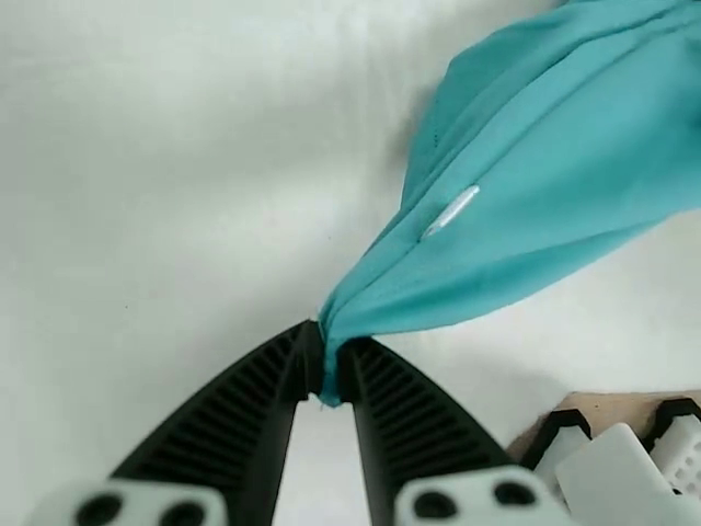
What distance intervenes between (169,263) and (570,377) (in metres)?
0.199

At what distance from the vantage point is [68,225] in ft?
0.735

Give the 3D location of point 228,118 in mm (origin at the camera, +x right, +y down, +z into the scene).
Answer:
(-45, -56, 205)

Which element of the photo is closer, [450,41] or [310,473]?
[450,41]

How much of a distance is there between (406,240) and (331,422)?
151mm

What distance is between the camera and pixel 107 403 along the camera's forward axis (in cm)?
26.0

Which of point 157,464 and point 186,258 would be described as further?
point 186,258

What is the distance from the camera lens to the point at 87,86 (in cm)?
20.2

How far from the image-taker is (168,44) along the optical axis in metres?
0.196

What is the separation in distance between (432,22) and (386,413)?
153mm

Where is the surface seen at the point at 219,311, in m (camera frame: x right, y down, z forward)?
(-0.057, 0.026, 0.236)

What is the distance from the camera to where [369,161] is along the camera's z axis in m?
0.209

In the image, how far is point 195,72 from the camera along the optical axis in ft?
0.654

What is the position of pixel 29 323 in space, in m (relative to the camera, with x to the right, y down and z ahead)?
(-0.151, 0.033, 0.244)

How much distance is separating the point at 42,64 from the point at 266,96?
9.1 cm

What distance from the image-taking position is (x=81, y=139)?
210 mm

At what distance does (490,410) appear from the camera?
0.829ft

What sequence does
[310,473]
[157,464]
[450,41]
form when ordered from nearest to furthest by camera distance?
[157,464] < [450,41] < [310,473]

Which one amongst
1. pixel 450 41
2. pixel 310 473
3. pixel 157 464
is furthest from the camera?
pixel 310 473

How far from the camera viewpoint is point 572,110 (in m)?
0.152

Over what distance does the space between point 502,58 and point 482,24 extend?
1.35 inches

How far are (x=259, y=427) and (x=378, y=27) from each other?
15.7 centimetres
